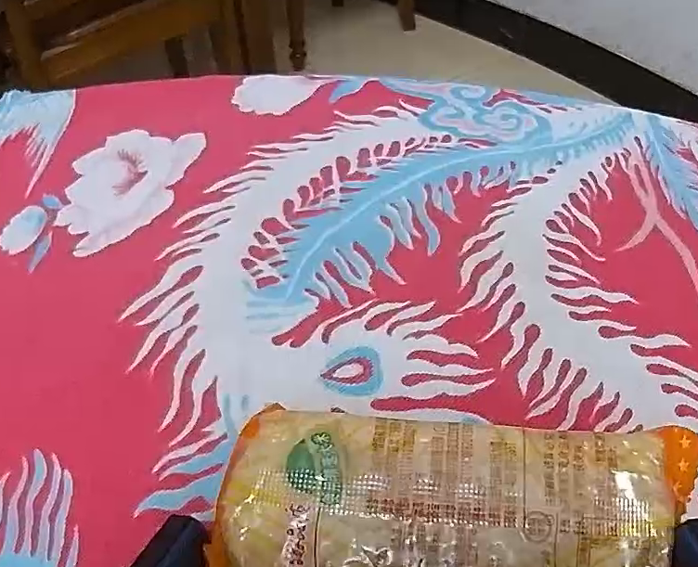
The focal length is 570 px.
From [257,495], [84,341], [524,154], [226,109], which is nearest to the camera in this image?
[257,495]

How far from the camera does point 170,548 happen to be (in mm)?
96

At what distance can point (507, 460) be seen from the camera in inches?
4.04

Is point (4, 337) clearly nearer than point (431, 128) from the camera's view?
Yes

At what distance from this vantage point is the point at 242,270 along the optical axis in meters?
0.171

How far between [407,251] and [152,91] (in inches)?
6.53

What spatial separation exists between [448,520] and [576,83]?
149.7 cm

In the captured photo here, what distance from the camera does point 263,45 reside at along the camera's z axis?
118.4 cm

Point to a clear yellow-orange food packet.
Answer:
(445, 524)

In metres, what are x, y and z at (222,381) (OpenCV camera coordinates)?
(-0.033, 0.024, 0.144)

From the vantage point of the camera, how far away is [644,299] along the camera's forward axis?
154mm

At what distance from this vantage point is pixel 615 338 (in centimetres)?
14.5

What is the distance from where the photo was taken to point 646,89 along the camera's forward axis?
120.5 cm

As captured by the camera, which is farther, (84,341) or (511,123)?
(511,123)

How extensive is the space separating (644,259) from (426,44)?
152.4 cm

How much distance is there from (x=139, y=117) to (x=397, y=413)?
0.185 metres

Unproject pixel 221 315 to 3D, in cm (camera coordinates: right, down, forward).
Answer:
(-3.6, 0.8, 15.9)

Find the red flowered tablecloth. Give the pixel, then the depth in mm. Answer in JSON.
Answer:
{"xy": [458, 246], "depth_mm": 171}

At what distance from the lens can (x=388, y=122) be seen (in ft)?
0.726
